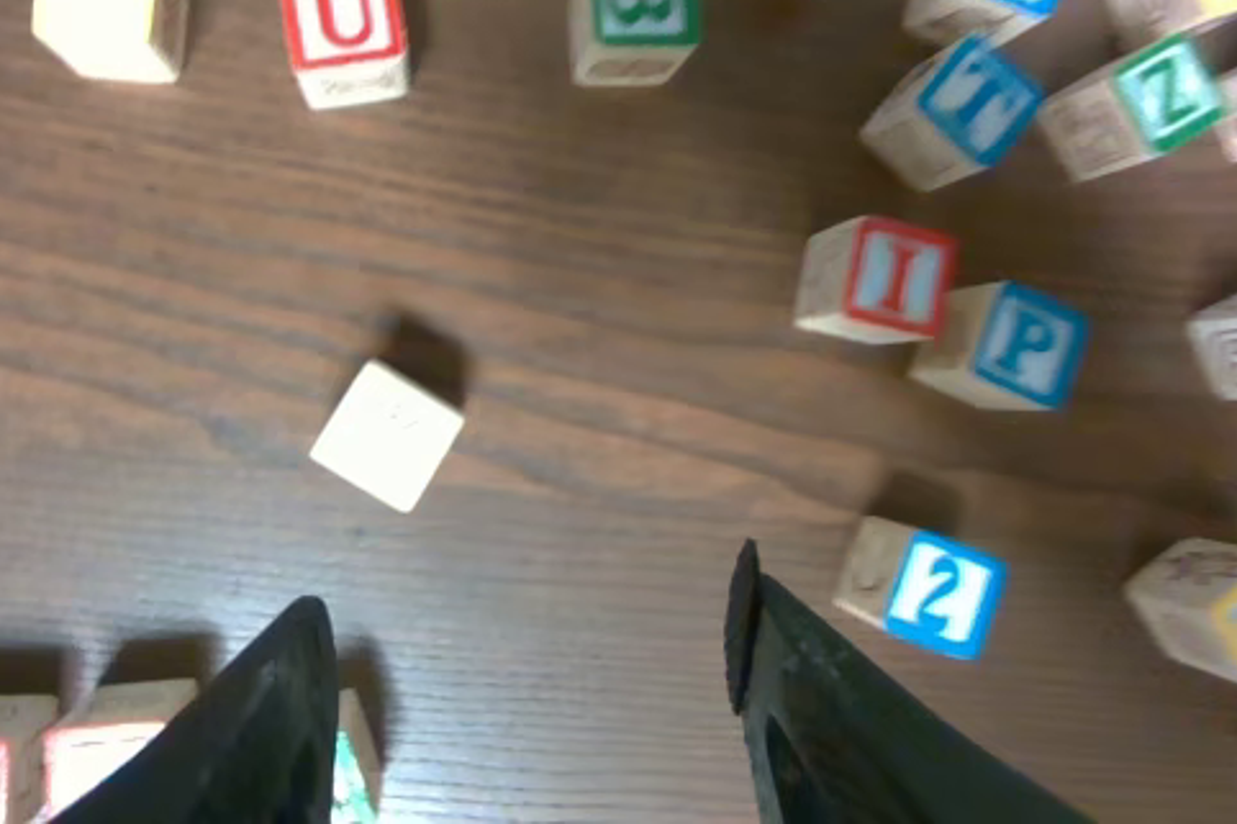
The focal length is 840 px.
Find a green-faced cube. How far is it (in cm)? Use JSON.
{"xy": [1148, 103], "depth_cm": 24.6}
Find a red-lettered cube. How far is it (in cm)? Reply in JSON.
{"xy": [878, 263], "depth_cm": 23.4}
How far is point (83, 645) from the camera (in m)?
0.237
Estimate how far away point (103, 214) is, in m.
0.242
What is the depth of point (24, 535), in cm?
23.6
